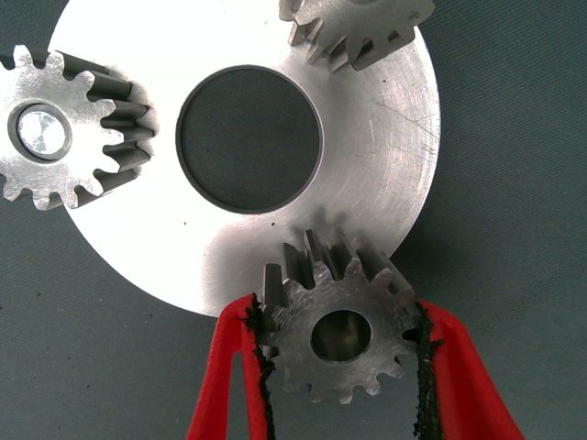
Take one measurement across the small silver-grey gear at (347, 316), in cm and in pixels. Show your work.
True span ≈ 3.8 cm
Endpoints: (263, 309), (418, 323)
Span in the image = sqrt((418 - 263)^2 + (323 - 309)^2) = 156 px
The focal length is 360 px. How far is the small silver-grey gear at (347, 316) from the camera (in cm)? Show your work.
Distance = focal length * true span / span in the image = 360 * 3.8 / 156 = 8.8 cm
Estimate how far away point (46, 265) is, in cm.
13.2
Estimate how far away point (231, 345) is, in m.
0.08
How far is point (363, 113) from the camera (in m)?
0.12
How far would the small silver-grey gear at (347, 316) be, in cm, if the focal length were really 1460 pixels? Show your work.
Distance = focal length * true span / span in the image = 1460 * 3.8 / 156 = 35.6 cm
